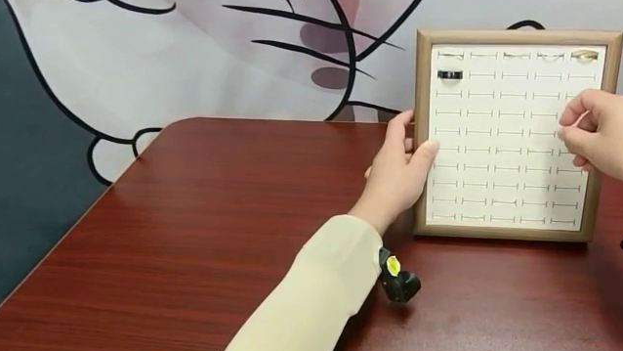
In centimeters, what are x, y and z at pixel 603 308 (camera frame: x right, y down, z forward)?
(28.3, 14.3, 38.7)

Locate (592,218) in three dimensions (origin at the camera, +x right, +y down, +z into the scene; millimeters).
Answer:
(293, 47, 428)

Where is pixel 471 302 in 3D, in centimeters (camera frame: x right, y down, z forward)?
(15.8, 14.1, 42.6)

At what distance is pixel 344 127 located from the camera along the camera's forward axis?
0.733 meters

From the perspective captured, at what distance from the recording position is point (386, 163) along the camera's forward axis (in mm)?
440

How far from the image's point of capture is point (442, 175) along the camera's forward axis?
1.549 feet

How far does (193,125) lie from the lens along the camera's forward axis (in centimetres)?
79.4

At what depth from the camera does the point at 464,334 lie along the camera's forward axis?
39.8 cm

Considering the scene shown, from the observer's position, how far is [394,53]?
0.628 m

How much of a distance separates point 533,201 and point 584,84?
0.453 feet

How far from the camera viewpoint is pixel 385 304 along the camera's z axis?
1.444ft

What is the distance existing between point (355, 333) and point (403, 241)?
137 mm

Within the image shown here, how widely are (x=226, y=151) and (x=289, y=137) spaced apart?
9.3 cm

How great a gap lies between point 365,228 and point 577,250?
0.254m

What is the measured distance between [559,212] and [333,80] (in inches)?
15.20

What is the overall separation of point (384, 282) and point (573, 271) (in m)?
0.213

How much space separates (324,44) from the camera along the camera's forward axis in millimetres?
643

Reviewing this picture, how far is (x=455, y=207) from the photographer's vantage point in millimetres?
474
